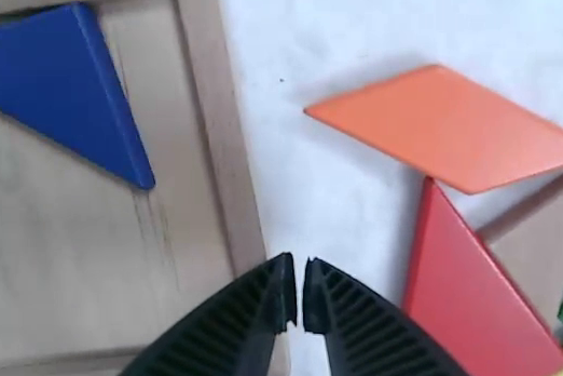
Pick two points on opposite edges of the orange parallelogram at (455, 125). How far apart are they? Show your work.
Physical size ≈ 2.6 cm
Opposite edges: (430, 177), (477, 83)
Size in pixels = √((477 − 430)² + (177 − 83)²) = 105 px
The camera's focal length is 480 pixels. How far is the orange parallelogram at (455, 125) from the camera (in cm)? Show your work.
Depth = focal length × physical size / size in pixels = 480 × 2.6 / 105 = 11.9 cm
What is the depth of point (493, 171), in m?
0.129
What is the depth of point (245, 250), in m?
0.136
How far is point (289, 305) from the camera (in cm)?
12.4
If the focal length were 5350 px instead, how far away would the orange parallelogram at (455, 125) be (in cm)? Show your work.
Depth = focal length × physical size / size in pixels = 5350 × 2.6 / 105 = 132.5 cm
